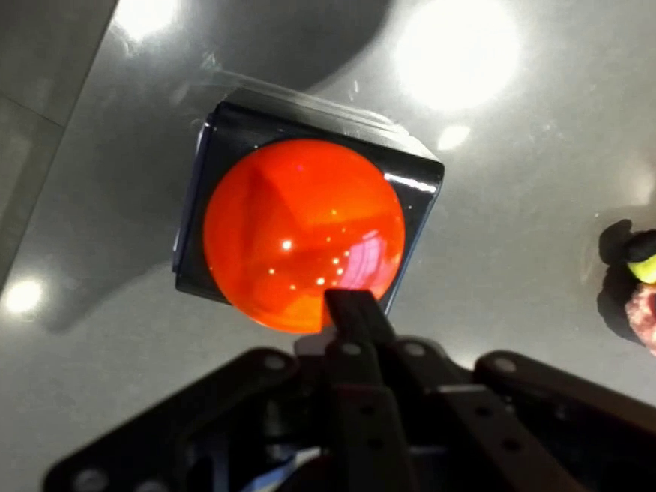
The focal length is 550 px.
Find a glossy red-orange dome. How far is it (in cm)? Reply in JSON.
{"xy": [304, 214], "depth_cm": 21.2}
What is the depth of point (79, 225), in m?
0.344
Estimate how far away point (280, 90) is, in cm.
30.3
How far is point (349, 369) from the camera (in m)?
0.119
